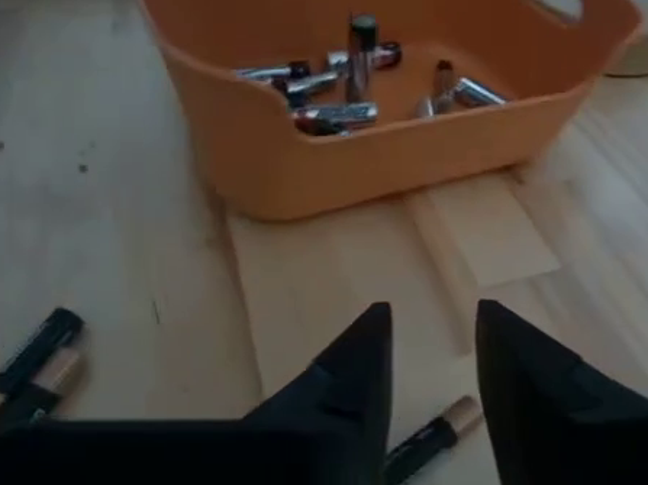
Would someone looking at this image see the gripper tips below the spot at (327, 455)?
No.
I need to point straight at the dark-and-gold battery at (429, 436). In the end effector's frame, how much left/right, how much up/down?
It's 0.5 centimeters right and 5.3 centimeters down in the gripper's frame.
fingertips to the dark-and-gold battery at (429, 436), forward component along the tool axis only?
2.0 centimeters more.
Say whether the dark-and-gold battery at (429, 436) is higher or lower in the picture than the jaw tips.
In the picture, the dark-and-gold battery at (429, 436) appears lower than the jaw tips.
